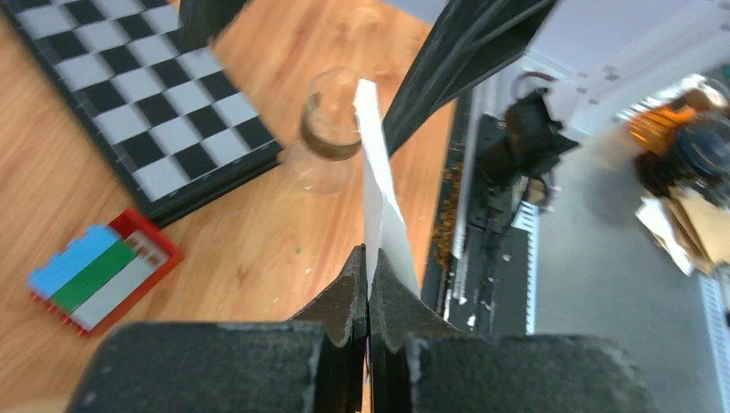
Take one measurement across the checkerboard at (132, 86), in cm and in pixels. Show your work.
True span ≈ 13.6 cm
Edge pixels: (81, 121), (185, 50)
Span in pixels = √((185 - 81)² + (121 - 50)²) = 126 px
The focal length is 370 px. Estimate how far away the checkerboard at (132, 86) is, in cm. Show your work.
Depth = focal length · true span / span in pixels = 370 · 13.6 / 126 = 39.9 cm
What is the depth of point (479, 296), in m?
0.476
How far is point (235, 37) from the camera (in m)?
0.503
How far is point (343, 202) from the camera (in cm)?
46.4
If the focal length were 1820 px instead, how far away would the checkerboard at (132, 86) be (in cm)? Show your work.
Depth = focal length · true span / span in pixels = 1820 · 13.6 / 126 = 196.4 cm
